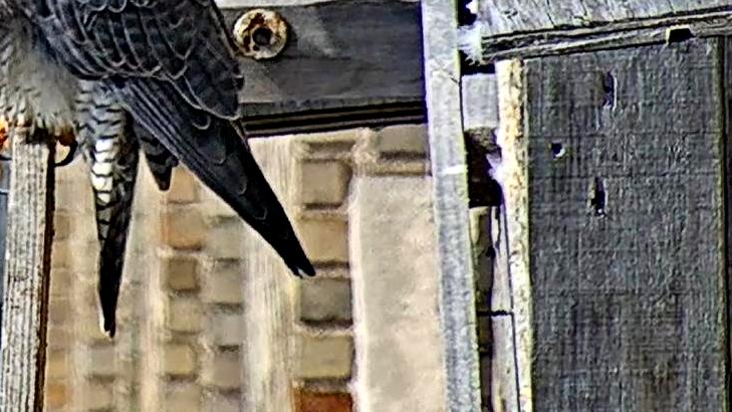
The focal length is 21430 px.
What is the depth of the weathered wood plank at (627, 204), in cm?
1230.1
